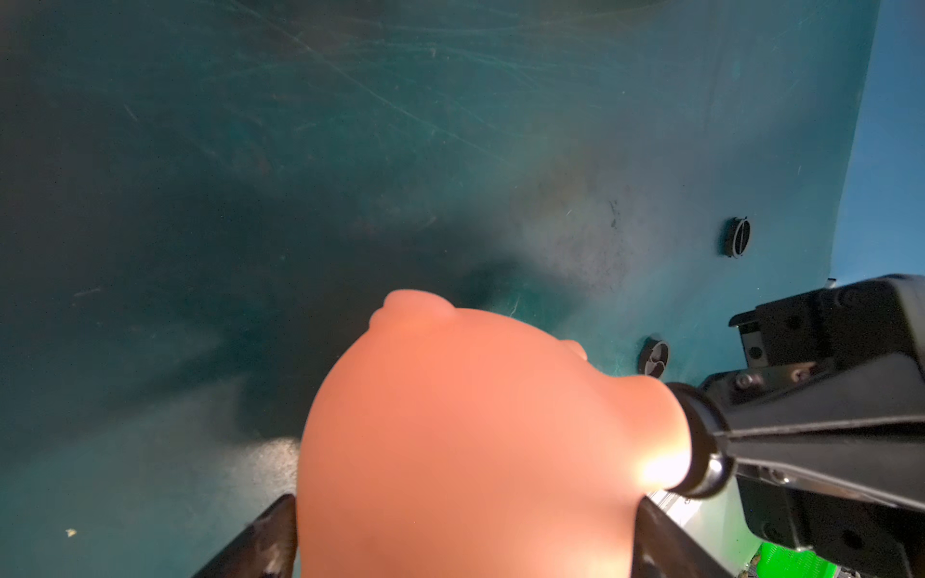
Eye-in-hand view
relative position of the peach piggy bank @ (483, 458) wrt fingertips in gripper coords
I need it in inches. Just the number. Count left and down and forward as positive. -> [-0.2, -1.0, -0.4]
